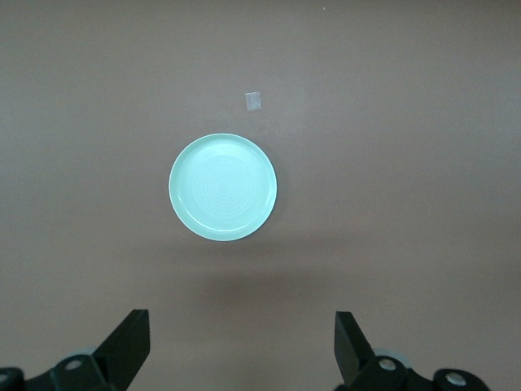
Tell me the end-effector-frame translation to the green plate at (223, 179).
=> left 5.9 centimeters; up 6.2 centimeters; forward 39.2 centimeters
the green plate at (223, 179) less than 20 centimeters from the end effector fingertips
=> no
